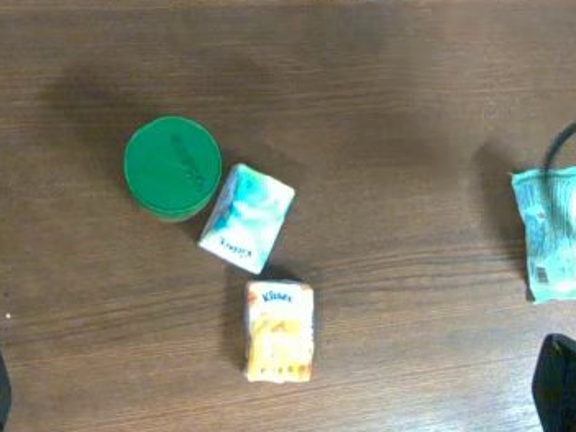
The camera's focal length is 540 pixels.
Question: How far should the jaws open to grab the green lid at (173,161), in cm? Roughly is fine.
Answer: About 6 cm

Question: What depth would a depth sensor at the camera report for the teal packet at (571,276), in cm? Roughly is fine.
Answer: About 47 cm

